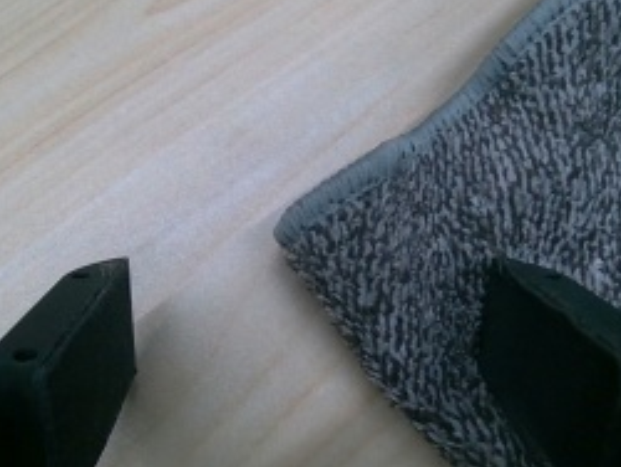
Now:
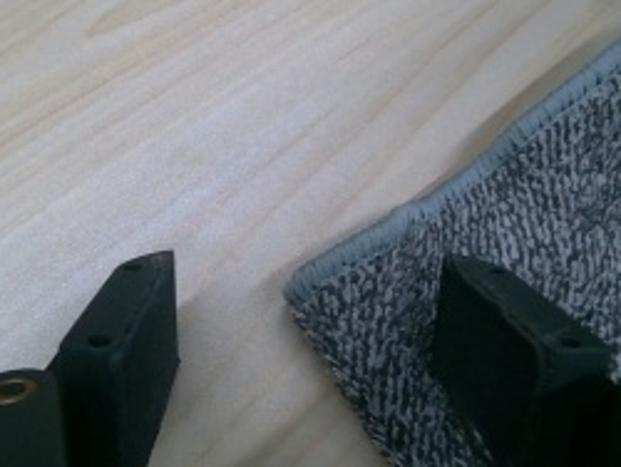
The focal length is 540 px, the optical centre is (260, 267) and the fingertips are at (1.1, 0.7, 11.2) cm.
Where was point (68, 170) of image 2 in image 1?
[128, 152]
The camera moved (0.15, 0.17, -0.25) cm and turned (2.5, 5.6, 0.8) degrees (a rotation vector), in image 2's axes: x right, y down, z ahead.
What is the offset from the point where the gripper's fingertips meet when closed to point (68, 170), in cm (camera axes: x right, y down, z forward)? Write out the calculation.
Same point in image 1: (128, 152)
Lens distortion: small
Corrected for the turn = (128, 152) rotated by (-2.5, -5.6, -0.8) degrees = (70, 176)
Shift in y = 176 − 170 = 6 px, too small to triangulate
Estimated depth ≈ 12.2 cm
Right of the camera = (x − centre x) × depth ÷ focal length = (68 − 260) × 12.2 ÷ 540 = -4.3 cm
Down from the camera = (y − centre y) × depth ÷ focal length = (170 − 267) × 12.2 ÷ 540 = -2.2 cm
Offset = (right, down, depth) − fingertips = (-4.3, -2.2, 12.2) − (1.1, 0.7, 11.2) = (-5.4, -2.9, 1.0) cm
Is that point where the fingertips would close? no
